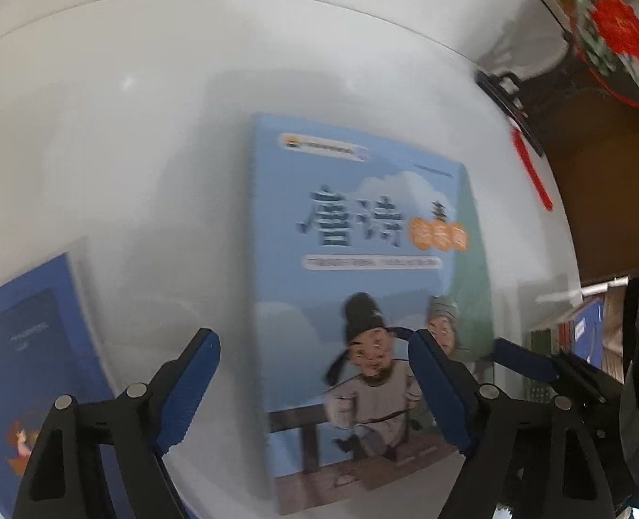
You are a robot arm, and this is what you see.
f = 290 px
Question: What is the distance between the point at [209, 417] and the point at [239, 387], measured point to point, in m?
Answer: 0.021 m

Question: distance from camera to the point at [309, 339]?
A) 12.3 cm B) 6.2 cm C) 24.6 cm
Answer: A

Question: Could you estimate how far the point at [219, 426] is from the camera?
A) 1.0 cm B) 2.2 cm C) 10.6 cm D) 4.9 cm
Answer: C

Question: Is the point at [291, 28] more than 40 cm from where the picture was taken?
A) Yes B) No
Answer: B

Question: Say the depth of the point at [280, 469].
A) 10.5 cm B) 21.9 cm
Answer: A

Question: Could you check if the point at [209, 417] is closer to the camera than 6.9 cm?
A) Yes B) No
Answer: B

